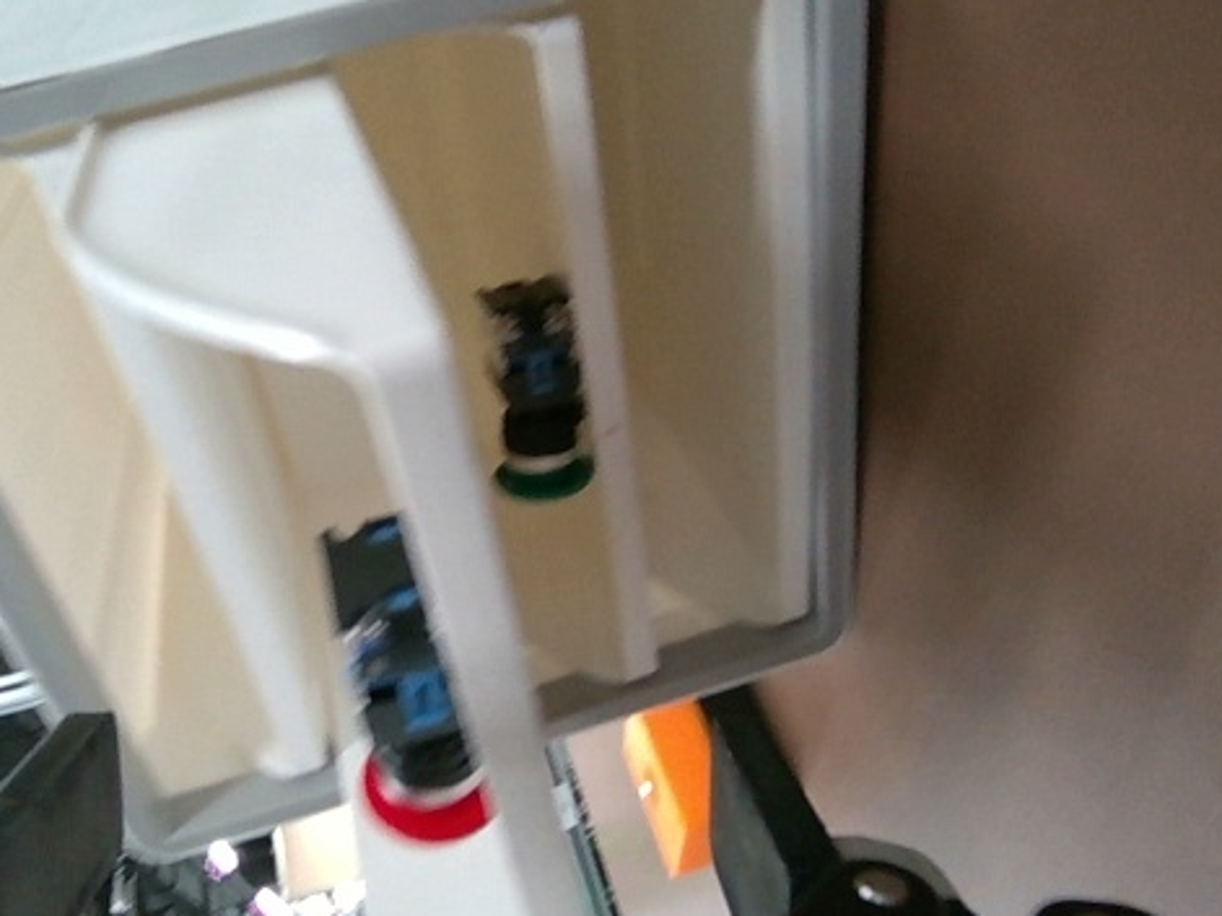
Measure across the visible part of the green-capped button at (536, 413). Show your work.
Physical span ≈ 8.3 cm
Edge pixels: (519, 282), (548, 503)
Span in the image = √((548 - 519)² + (503 - 282)²) = 223 px
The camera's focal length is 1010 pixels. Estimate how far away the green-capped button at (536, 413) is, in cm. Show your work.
Distance = focal length · physical span / span in the image = 1010 · 8.3 / 223 = 37.6 cm
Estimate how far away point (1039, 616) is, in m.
0.276
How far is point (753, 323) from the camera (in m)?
0.356
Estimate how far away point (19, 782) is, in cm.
12.8
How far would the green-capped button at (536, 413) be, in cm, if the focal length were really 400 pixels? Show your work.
Distance = focal length · physical span / span in the image = 400 · 8.3 / 223 = 14.9 cm
